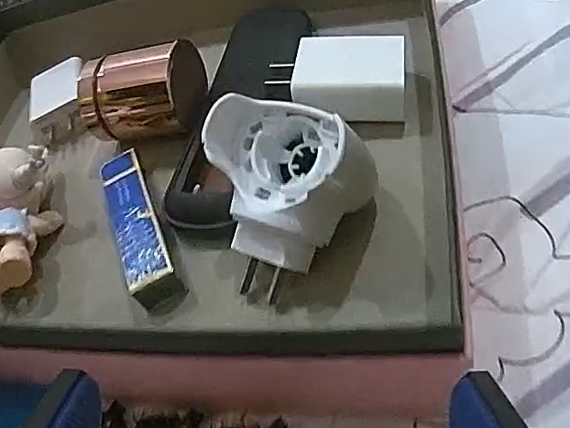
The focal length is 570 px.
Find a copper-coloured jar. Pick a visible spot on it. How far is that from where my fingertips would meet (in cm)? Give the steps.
Where the fingertips would meet: at (276, 390), depth ≈ 12.9 cm
Copper-coloured jar: at (142, 92), depth ≈ 25.0 cm
Forward = object depth - fingertip depth = 25.0 - 12.9 = 12.1 cm
Right of the fingertips ≈ -6.1 cm
Down from the fingertips ≈ -10.2 cm
Total distance = √(forward² + right² + down²) = √(12.1² + (-6.1)² + (-10.2)²) = 17.0 cm
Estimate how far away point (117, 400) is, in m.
0.195
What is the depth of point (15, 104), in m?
0.352
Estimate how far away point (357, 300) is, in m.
0.199
